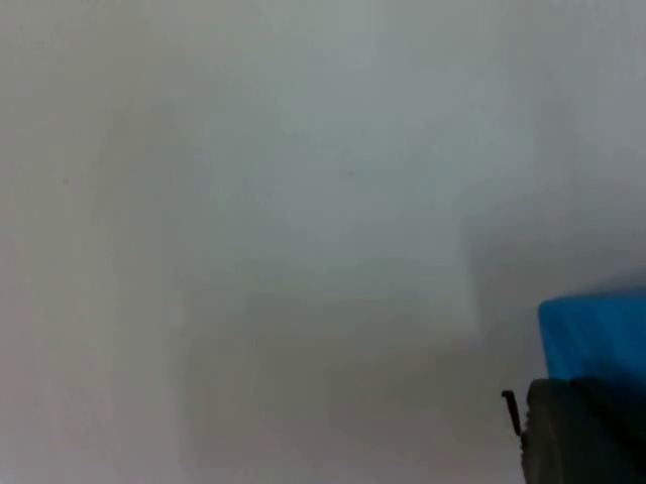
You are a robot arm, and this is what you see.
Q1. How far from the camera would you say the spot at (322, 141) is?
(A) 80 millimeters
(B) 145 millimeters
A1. B

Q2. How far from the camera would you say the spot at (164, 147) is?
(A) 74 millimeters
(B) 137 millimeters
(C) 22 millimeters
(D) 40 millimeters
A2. B

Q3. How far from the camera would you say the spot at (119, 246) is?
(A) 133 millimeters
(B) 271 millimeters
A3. A

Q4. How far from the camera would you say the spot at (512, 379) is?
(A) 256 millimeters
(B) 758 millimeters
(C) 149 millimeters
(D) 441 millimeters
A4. C

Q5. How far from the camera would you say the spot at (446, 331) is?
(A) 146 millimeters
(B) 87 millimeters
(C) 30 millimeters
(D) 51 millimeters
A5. A

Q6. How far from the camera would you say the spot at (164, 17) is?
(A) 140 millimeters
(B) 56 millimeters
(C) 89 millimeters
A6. A

